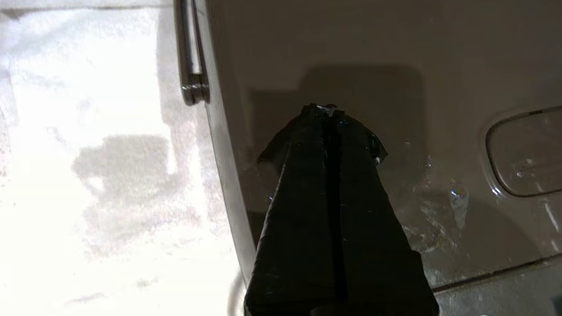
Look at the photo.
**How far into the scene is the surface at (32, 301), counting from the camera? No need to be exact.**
~31 centimeters.

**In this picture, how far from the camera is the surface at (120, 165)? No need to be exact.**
~35 centimeters.

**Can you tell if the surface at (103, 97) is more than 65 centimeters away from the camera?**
No.

